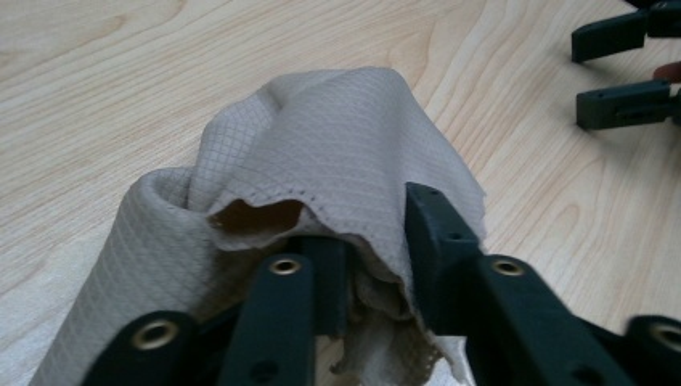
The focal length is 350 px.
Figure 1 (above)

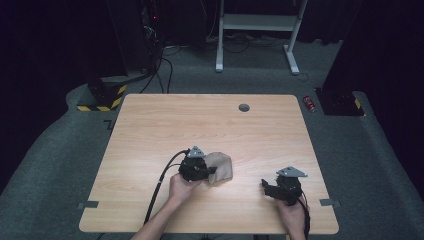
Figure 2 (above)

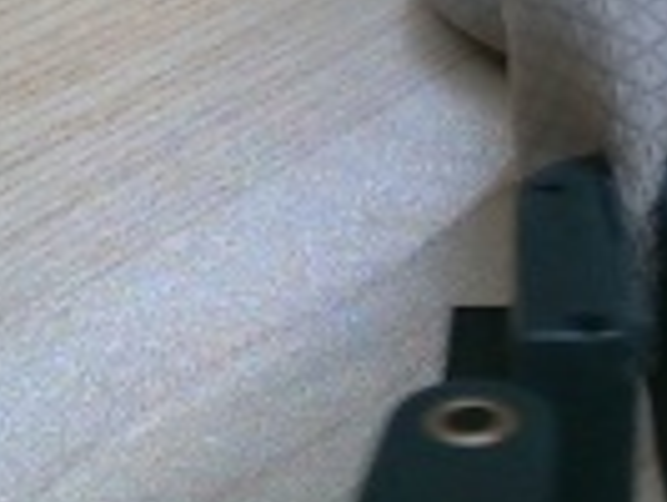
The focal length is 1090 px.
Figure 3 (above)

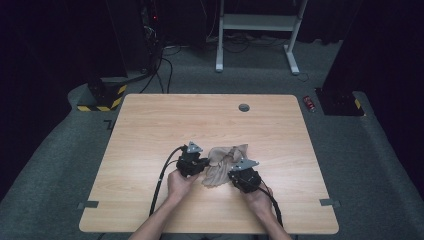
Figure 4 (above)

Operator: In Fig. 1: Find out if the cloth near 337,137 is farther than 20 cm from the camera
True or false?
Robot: false
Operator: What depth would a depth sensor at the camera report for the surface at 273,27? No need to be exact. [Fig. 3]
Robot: 15 cm from the camera.
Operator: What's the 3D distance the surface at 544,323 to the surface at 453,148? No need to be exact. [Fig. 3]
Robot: 7 cm
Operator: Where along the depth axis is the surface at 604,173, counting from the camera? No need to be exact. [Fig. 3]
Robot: About 10 cm from the camera.
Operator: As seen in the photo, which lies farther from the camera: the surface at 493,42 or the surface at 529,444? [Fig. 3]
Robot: That would be the surface at 493,42.
